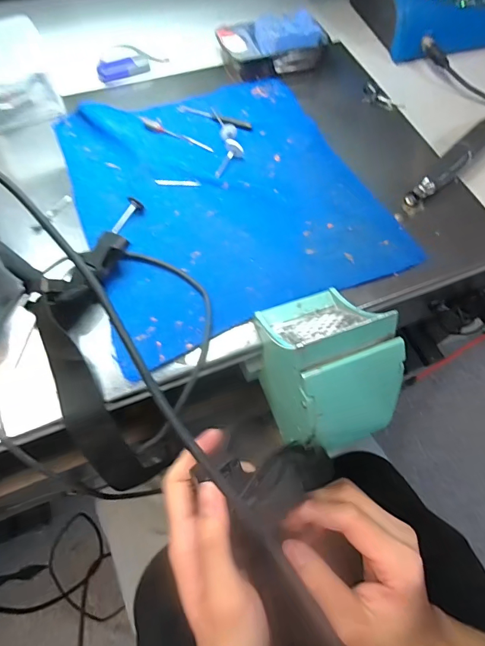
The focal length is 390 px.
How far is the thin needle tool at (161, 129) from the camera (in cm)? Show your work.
Opposite edges: (141, 121), (213, 149)
Physical size parallel to the image plane ≈ 8.1 cm
Size in the image = √((213 - 141)² + (149 - 121)²) = 77 px
Distance from the camera = focal length × physical size / size in the image = 390 × 8.1 / 77 = 41.0 cm
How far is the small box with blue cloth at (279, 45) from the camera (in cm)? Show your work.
Opposite edges: (221, 54), (328, 37)
Physical size parallel to the image plane ≈ 13.1 cm
Size in the image = √((328 - 221)² + (54 - 37)²) = 108 px
Distance from the camera = focal length × physical size / size in the image = 390 × 13.1 / 108 = 47.3 cm
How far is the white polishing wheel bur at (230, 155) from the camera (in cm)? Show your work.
Opposite edges: (231, 139), (219, 178)
Physical size parallel to the image plane ≈ 4.2 cm
Size in the image = √((231 - 219)² + (178 - 139)²) = 41 px
Distance from the camera = focal length × physical size / size in the image = 390 × 4.2 / 41 = 40.0 cm
